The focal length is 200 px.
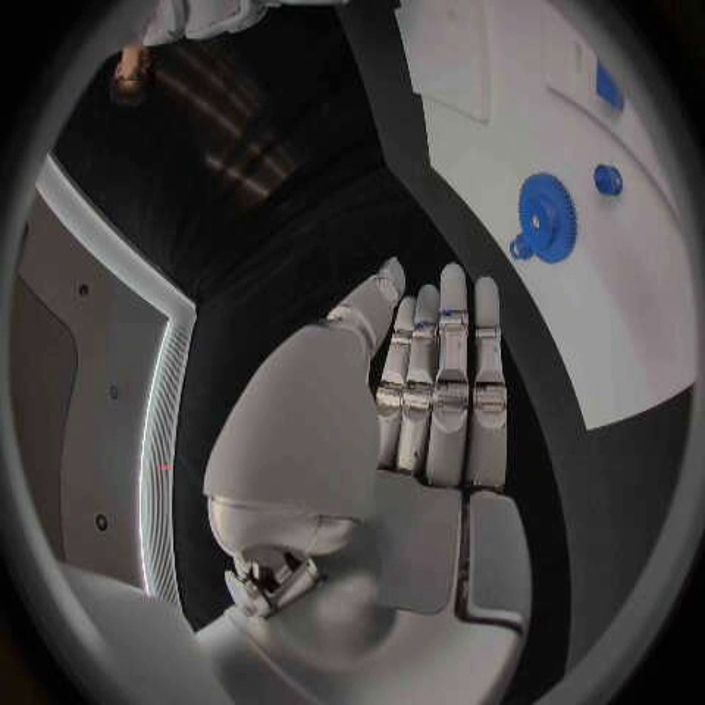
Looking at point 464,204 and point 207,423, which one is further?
point 207,423

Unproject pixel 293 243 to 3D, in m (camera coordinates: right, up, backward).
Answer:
(-0.383, 0.537, -1.126)

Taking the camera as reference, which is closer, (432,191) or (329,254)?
(432,191)

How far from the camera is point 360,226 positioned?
0.984 meters

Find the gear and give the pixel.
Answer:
(545,216)

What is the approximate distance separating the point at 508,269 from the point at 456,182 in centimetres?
12.9

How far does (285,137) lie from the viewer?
807mm

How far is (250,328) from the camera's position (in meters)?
1.070

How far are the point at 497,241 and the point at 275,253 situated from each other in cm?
125.3

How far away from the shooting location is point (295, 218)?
46.67 inches

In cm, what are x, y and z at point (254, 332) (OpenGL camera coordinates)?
(-57.0, 9.0, -104.9)

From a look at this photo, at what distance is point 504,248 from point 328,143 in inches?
45.73

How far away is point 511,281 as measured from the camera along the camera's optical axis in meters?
0.200

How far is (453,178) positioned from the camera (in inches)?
9.22

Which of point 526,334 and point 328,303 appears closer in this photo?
point 526,334

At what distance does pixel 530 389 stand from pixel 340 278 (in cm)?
85.7

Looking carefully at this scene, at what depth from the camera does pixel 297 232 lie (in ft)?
3.730

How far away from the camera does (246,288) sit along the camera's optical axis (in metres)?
1.181
